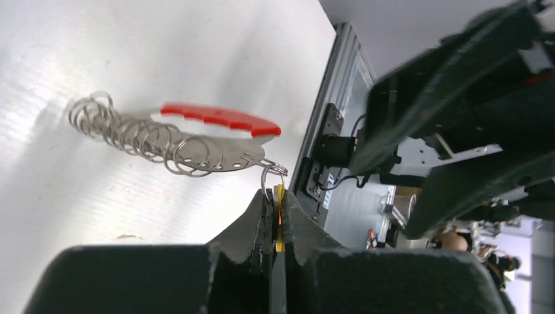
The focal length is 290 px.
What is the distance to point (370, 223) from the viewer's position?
2.731 feet

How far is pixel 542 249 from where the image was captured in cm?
320.6

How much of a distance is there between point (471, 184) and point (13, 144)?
0.333 meters

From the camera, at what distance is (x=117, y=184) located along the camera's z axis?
272 millimetres

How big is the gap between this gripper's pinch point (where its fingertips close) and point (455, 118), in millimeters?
150

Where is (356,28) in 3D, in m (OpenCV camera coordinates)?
(0.171, -0.298, 0.641)

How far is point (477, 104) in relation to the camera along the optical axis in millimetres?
188

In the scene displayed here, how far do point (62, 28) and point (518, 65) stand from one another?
1.102 ft

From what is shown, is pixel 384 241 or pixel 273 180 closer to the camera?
pixel 273 180

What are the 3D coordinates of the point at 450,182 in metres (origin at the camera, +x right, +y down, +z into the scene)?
(0.123, 0.016, 0.205)

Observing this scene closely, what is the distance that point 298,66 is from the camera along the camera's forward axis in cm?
50.2

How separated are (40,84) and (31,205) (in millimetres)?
96

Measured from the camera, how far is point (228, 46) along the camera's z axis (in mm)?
375

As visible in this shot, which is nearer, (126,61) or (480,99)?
(480,99)

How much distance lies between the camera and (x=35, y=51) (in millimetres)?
220

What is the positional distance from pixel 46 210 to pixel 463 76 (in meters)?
0.321

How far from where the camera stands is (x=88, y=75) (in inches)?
9.79

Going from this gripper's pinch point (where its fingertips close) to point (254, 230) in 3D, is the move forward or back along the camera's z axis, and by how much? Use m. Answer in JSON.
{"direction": "back", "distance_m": 0.061}

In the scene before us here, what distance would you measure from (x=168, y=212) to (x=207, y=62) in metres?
0.185

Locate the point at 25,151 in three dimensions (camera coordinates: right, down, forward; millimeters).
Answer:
(-198, -6, 217)

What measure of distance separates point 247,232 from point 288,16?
1.540 ft

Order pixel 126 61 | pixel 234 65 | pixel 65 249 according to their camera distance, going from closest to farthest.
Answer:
1. pixel 65 249
2. pixel 126 61
3. pixel 234 65

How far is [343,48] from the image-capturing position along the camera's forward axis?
62.6 cm

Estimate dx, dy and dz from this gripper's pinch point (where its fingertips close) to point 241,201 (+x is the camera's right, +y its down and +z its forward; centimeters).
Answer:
(-5.4, 4.1, 25.8)

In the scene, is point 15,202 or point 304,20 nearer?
point 15,202

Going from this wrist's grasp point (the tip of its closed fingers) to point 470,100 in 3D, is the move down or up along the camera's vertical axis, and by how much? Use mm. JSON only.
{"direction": "up", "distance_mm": 59}

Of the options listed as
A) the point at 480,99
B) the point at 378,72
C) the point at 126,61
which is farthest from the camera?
the point at 378,72
